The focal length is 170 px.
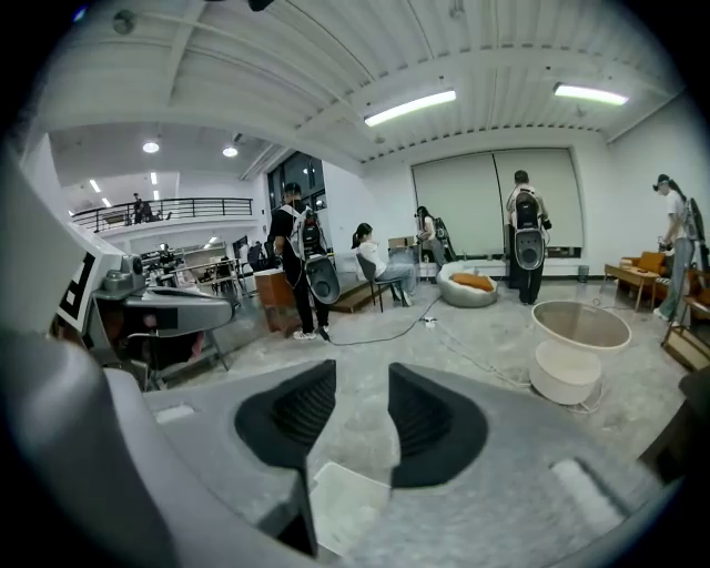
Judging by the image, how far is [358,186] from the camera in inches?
154.41

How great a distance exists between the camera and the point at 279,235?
152.3cm

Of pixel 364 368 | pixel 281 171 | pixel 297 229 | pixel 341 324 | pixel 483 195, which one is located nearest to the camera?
pixel 364 368

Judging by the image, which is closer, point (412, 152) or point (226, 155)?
point (412, 152)

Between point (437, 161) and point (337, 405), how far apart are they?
428.1 cm

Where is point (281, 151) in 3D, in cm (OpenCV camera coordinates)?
(-283.5, -461.0, 495.0)

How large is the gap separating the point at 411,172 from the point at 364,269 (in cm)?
265.6

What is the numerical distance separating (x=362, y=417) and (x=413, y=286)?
1.77m

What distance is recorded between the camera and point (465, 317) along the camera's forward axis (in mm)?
1704

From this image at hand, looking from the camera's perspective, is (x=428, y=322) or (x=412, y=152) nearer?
(x=428, y=322)

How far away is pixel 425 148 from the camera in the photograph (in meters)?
2.86

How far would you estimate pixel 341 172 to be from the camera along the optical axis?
405.3 centimetres

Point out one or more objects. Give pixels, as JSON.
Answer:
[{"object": "basket", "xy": [348, 505]}]

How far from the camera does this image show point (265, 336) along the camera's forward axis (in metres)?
1.88

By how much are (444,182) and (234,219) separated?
7850mm

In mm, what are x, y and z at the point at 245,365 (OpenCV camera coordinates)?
(-1071, 828, 1309)

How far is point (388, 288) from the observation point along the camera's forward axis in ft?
11.07

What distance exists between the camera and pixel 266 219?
6464 millimetres
